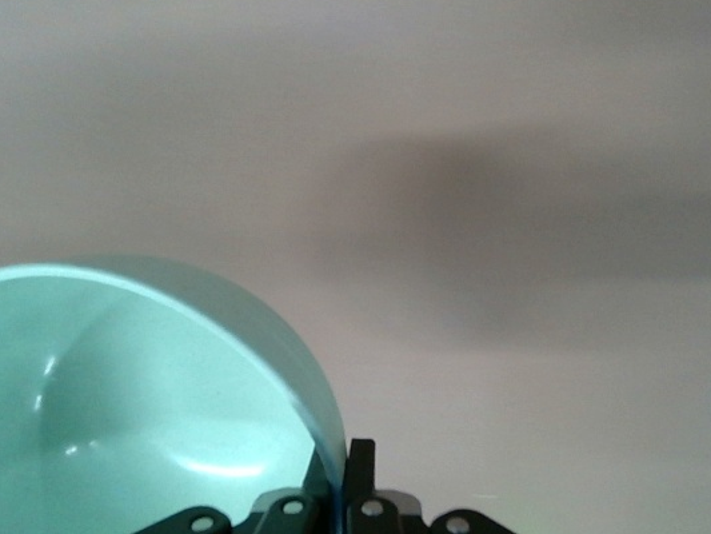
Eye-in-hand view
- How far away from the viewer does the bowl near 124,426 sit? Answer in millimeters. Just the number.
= 196
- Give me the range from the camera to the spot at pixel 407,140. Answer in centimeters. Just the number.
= 26.5
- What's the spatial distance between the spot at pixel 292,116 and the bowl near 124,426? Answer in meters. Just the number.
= 0.168
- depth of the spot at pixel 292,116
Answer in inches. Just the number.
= 10.8
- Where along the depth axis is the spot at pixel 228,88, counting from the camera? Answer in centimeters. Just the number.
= 27.6
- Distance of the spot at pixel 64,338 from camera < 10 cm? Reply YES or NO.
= NO
